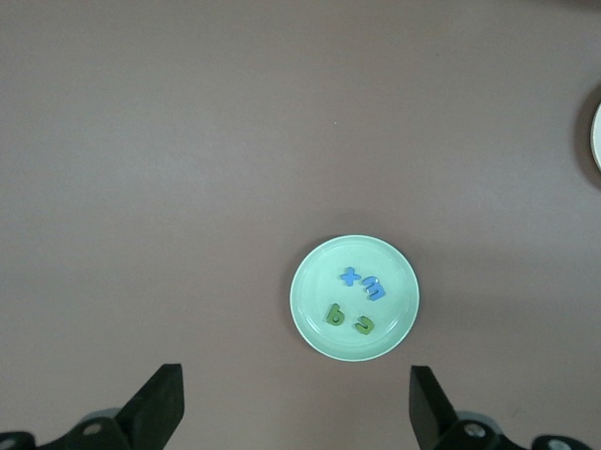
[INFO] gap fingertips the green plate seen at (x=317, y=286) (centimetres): 44.8
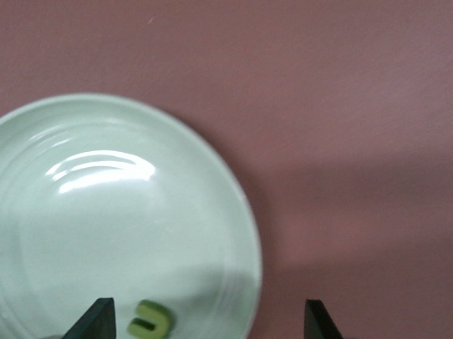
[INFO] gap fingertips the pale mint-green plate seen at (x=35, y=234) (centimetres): 13.4
